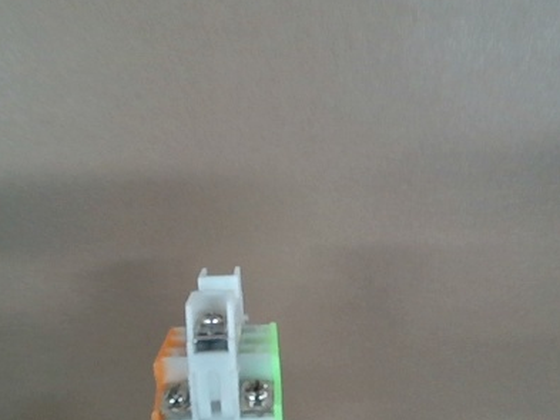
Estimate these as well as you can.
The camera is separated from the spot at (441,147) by 0.21 m.
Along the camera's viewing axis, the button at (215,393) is 0.12 m out.
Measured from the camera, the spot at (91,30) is 0.20 m away.
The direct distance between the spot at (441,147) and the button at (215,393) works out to 0.13 m.
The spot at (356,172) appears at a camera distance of 0.21 m.
